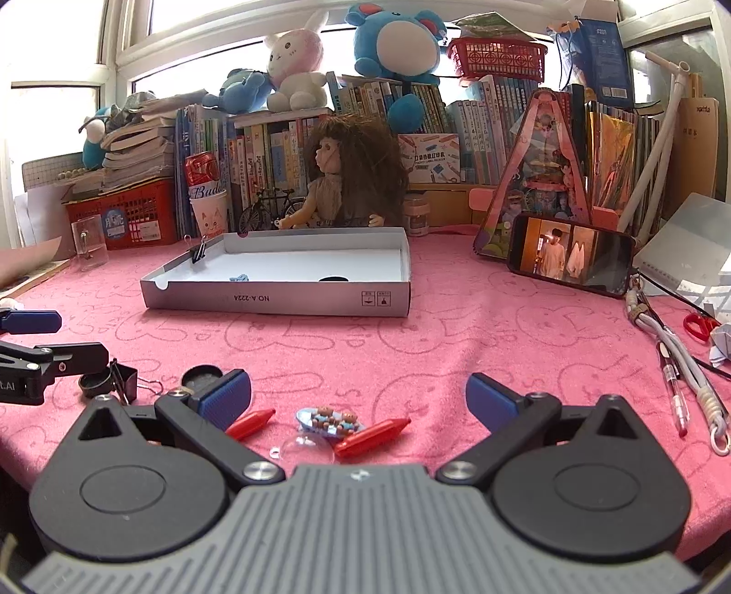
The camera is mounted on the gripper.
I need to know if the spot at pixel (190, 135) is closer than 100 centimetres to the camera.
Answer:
yes
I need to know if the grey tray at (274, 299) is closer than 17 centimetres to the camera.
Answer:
no
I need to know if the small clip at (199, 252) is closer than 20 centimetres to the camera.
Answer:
no
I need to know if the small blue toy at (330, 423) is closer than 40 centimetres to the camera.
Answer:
yes
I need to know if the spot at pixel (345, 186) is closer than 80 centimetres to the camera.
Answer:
yes
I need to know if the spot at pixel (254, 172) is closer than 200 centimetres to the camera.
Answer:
yes
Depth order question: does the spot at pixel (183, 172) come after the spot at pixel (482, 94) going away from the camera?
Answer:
yes
